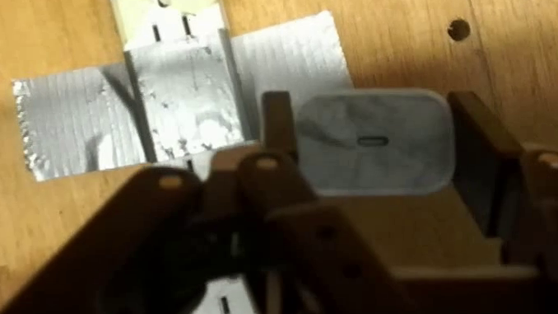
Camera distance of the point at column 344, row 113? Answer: Approx. 6.5 inches.
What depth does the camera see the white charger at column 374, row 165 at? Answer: Approx. 6.5 inches.
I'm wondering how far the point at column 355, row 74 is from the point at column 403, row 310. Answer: Approx. 8.0 inches.
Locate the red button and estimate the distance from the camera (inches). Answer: No red button in view.
